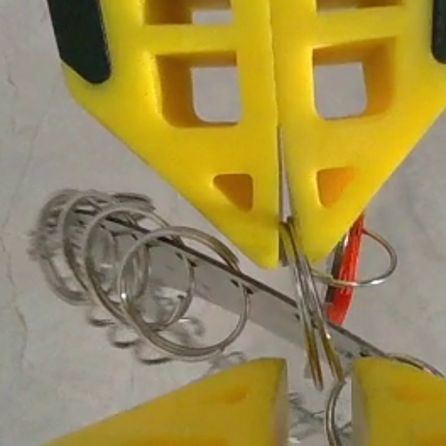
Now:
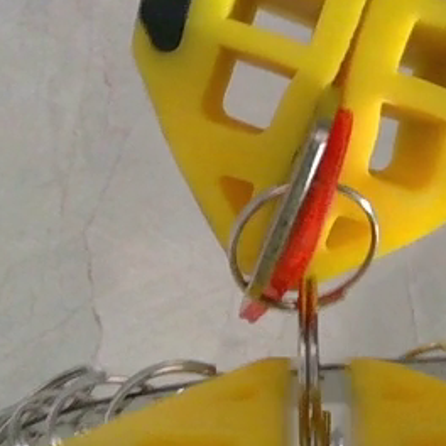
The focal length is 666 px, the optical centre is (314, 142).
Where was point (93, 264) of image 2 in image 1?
[12, 264]
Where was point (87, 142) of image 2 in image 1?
out of view
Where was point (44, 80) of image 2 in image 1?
out of view
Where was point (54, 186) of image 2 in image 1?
out of view
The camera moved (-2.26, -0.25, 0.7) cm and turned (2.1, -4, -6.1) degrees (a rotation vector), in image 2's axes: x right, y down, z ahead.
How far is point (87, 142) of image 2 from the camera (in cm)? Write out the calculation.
In image 1: out of view, so can't triangulate
Estimated depth ≈ 35.2 cm
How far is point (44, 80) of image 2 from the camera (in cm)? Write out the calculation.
In image 1: out of view, so can't triangulate
Estimated depth ≈ 37.6 cm
